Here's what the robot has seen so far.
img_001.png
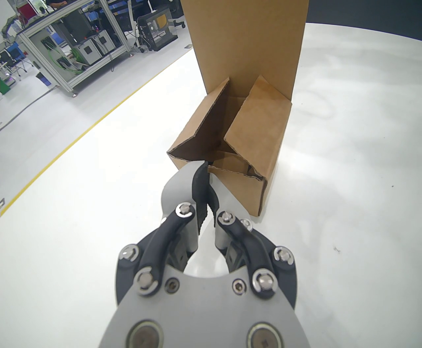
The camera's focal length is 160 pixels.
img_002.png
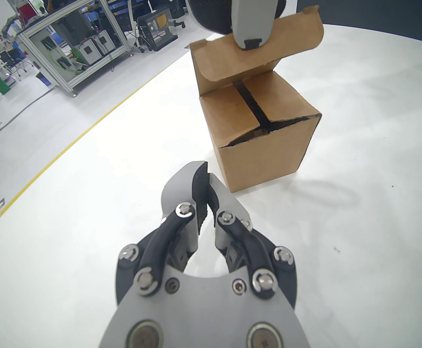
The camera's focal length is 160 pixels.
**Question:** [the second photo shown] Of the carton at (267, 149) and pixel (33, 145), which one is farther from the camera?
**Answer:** pixel (33, 145)

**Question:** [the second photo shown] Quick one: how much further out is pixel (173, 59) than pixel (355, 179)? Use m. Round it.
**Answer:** 1.88 m

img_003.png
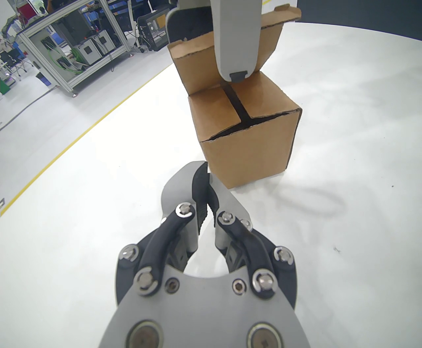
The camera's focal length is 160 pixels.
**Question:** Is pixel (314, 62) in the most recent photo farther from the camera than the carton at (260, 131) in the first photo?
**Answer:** yes

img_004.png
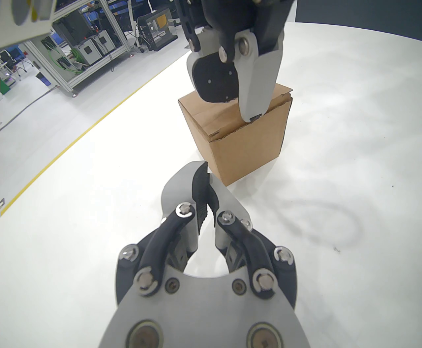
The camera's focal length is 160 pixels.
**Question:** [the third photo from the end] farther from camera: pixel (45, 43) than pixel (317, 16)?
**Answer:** yes

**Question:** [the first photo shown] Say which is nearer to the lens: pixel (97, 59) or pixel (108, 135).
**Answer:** pixel (108, 135)

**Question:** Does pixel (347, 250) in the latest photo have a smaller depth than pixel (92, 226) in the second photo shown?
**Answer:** yes

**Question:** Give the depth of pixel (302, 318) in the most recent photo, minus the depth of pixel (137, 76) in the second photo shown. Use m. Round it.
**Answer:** -1.89 m

